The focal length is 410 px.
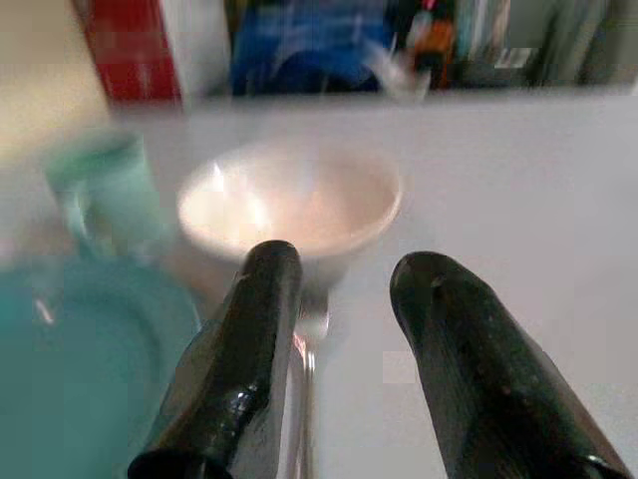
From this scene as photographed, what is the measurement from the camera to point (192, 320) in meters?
0.22

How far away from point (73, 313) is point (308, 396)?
0.16 meters

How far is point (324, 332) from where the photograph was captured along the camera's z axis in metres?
0.25

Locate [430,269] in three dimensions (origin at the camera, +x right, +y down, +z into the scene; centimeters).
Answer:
(2.3, 0.7, 8.6)

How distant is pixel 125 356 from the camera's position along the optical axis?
228 millimetres

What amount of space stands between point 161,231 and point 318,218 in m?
0.14

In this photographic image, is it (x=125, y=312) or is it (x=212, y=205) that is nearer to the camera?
(x=125, y=312)

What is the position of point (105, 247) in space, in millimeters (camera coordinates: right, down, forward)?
(-160, 10, 301)

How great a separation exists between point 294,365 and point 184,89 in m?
0.67

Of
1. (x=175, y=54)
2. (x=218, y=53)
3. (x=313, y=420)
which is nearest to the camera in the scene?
(x=313, y=420)

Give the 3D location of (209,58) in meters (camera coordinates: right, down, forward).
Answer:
(-0.228, -0.367, 0.837)

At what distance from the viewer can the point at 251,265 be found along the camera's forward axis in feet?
0.28

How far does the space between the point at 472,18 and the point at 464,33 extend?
151mm

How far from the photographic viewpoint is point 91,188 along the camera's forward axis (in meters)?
0.29

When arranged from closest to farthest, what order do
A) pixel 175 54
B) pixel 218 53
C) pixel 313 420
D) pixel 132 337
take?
pixel 313 420 → pixel 132 337 → pixel 175 54 → pixel 218 53

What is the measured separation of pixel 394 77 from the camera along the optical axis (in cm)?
72.3

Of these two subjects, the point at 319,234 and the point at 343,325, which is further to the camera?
the point at 319,234

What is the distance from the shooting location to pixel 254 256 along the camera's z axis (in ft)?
0.29

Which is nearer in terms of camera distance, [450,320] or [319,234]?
[450,320]

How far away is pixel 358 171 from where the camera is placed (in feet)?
0.97

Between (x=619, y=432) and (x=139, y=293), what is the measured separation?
0.27m

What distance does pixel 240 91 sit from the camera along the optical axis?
80.5cm

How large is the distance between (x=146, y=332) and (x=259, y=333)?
199 millimetres
